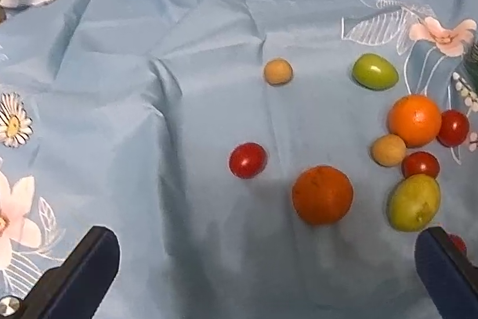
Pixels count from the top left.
need width of the darker orange
Answer in cm. Roughly is fine. Just the number.
Answer: 4
